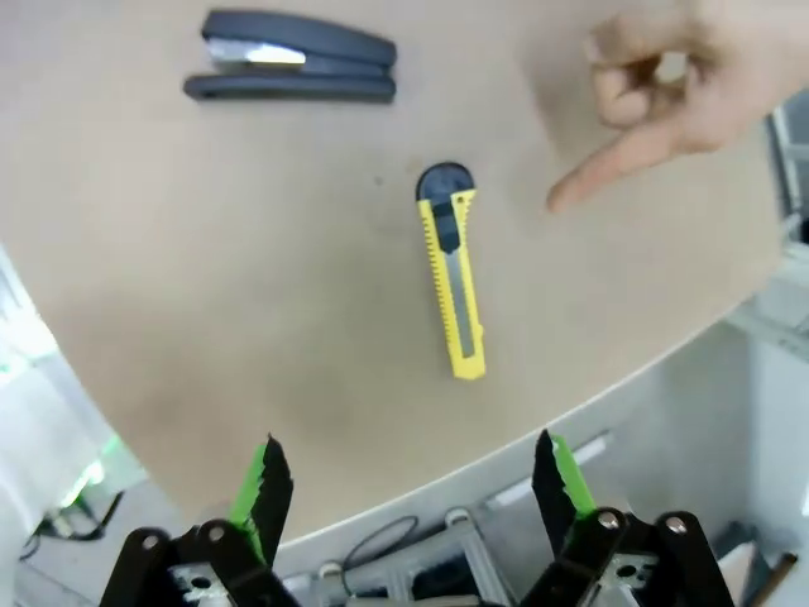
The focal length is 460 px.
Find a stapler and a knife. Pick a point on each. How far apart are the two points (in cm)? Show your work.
Stapler: pixel (295, 73), depth ≈ 22.1 cm
Knife: pixel (453, 285), depth ≈ 29.5 cm
Offset in the image plane ≈ 14.3 cm
Depth offset = 29.5 - 22.1 = 7.4 cm
Total distance = sqrt(offset in the image plane^2 + depth offset^2) = sqrt(14.3^2 + 7.4^2) = 16.1 cm
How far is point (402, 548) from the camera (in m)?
1.396
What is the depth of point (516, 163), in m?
0.282
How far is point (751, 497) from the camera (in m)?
1.736
